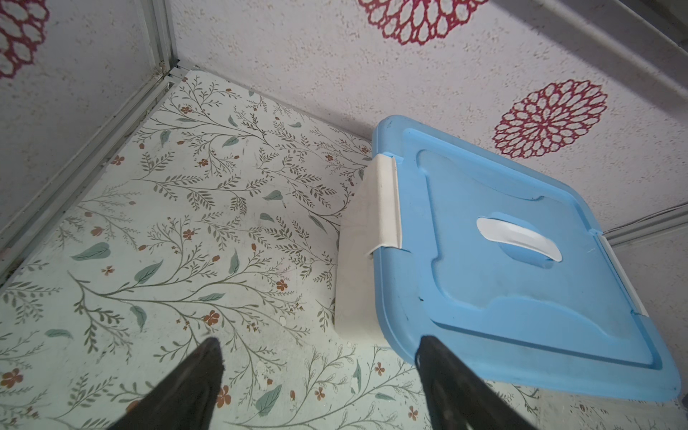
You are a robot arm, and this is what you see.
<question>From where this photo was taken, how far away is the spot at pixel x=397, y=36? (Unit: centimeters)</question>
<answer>40.6 centimetres</answer>
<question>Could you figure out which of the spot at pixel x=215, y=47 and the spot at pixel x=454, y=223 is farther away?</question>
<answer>the spot at pixel x=215, y=47</answer>
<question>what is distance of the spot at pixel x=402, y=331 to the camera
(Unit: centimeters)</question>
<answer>16.3 centimetres</answer>
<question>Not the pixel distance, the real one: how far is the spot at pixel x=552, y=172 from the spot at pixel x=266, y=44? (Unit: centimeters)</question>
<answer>69.0 centimetres</answer>
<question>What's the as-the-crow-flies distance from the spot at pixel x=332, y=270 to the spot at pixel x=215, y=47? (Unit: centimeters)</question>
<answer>45.1 centimetres</answer>
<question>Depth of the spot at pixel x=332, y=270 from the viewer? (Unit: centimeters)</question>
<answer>36.4 centimetres</answer>
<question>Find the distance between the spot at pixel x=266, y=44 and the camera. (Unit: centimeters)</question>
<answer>44.7 centimetres</answer>
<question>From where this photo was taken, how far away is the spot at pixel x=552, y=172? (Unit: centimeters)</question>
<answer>57.1 centimetres</answer>
